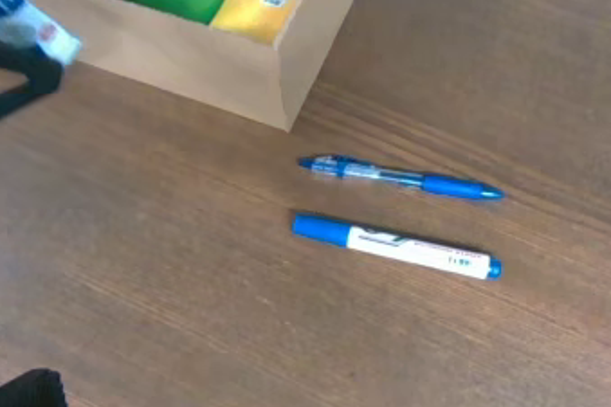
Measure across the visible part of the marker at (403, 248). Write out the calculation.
Physical size ≈ 13.8 cm
Endpoints: (295, 223), (502, 271)
Size in pixels = sqrt((502 - 295)^2 + (271 - 223)^2) = 212 px
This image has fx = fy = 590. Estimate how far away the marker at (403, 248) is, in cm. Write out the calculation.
Depth = focal length * physical size / size in pixels = 590 * 13.8 / 212 = 38.4 cm
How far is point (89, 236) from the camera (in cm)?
39.7
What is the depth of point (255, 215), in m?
0.405
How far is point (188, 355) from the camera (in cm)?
36.6
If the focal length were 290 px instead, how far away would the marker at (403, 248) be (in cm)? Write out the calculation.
Depth = focal length * physical size / size in pixels = 290 * 13.8 / 212 = 18.9 cm
